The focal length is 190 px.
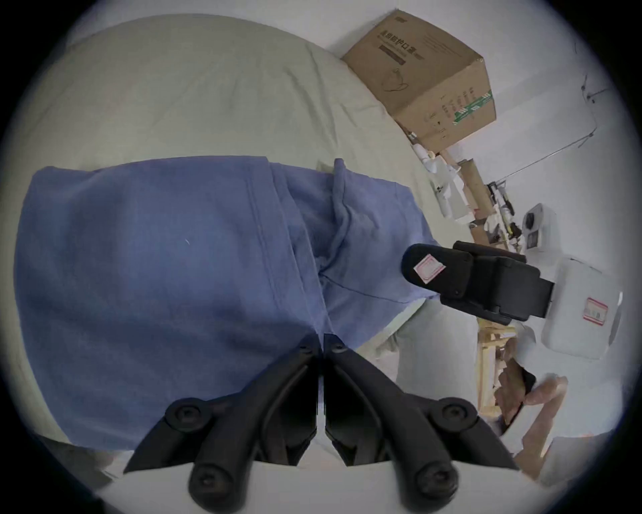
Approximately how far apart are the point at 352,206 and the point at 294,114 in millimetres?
154

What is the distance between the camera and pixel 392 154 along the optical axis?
36.6cm

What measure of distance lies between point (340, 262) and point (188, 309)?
0.390 feet

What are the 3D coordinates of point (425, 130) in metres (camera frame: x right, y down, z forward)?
(0.484, -0.596, 0.673)

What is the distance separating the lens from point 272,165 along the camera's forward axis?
0.440 feet

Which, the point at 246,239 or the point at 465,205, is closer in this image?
the point at 246,239

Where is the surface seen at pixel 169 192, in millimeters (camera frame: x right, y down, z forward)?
(-90, -39, 85)

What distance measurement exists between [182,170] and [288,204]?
7.8cm

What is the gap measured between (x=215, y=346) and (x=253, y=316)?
0.028m

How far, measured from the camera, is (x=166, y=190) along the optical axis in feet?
0.277

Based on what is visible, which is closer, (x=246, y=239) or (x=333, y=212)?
(x=246, y=239)

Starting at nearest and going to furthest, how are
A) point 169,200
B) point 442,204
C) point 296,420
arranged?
point 296,420, point 169,200, point 442,204

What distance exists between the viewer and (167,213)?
0.272ft

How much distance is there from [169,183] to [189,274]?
0.058m

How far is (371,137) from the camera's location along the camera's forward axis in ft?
1.071

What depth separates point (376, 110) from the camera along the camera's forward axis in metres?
0.456

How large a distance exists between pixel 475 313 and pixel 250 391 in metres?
0.151

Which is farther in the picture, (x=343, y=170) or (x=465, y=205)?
(x=465, y=205)

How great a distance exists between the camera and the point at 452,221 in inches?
22.47

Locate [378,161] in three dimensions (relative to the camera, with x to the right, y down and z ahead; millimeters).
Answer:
(100, -169, 298)

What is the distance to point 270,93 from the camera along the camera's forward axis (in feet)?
0.624

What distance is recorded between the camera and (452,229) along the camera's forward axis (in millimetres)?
525

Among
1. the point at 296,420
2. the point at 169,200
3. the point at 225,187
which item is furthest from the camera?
the point at 225,187
